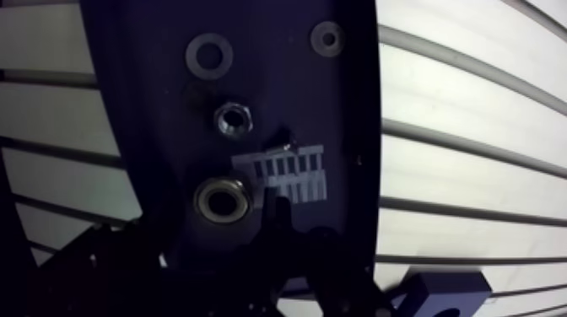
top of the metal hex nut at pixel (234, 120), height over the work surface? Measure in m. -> 0.018 m
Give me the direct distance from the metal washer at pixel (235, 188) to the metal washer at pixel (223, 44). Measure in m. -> 0.075 m
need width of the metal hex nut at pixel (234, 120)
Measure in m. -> 0.018 m
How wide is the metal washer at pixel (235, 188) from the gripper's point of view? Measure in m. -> 0.033 m
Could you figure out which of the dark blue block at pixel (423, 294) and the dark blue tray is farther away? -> the dark blue block
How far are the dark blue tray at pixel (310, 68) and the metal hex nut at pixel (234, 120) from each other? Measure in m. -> 0.046 m
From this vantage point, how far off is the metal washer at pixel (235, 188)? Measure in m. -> 0.172 m
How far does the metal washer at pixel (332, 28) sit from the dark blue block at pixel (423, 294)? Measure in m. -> 0.204 m
